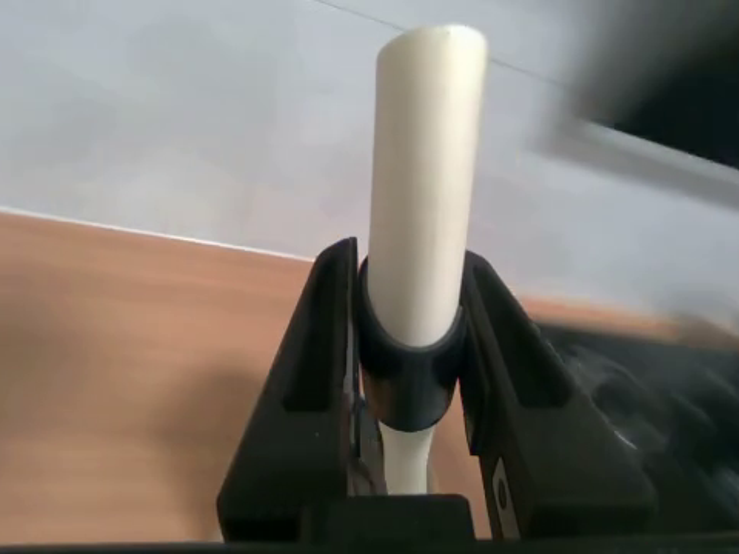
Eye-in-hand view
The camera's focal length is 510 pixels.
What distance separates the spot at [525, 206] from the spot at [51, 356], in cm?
74 cm
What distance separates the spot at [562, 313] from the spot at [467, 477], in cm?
54 cm
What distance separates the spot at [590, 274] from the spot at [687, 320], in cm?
41 cm
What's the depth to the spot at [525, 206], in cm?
87 cm
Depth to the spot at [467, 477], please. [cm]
64 cm
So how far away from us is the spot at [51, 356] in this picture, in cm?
55 cm
